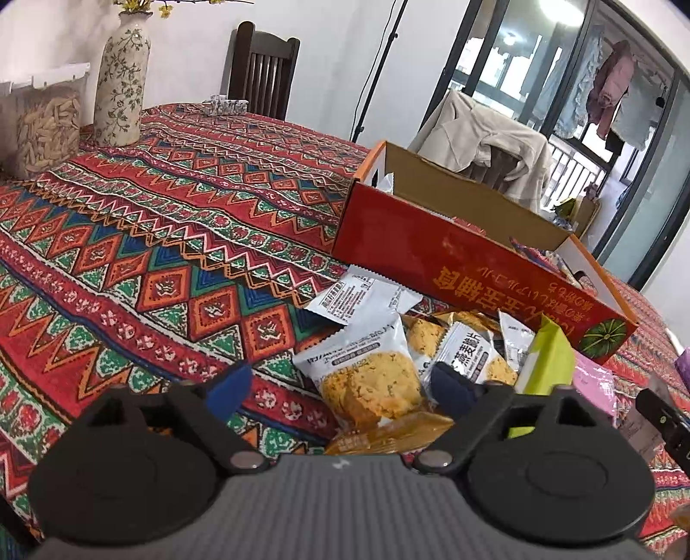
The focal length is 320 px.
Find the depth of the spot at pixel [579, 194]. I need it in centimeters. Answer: It's about 315.0 centimeters away.
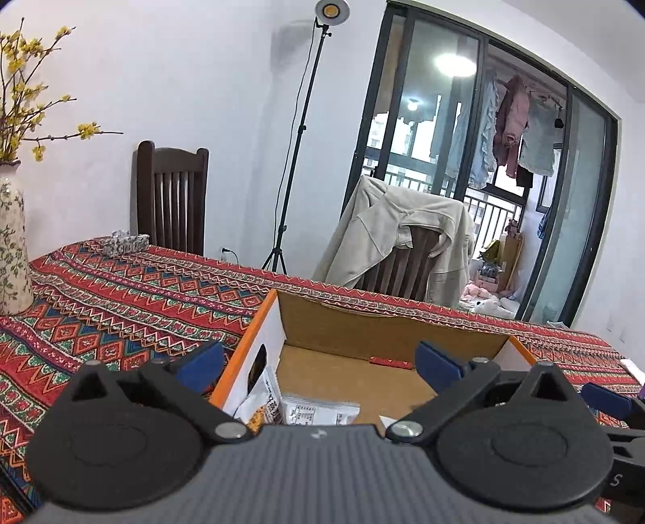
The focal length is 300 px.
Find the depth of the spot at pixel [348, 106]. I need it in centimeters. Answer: It's about 165.2 centimeters away.
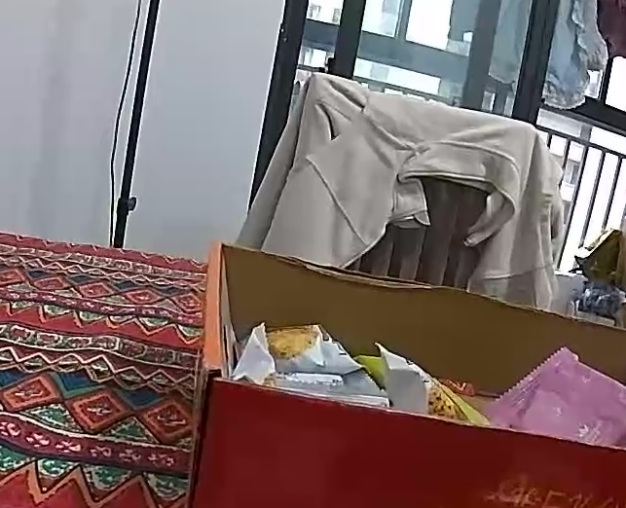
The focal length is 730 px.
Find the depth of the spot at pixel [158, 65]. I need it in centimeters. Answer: It's about 178.2 centimeters away.
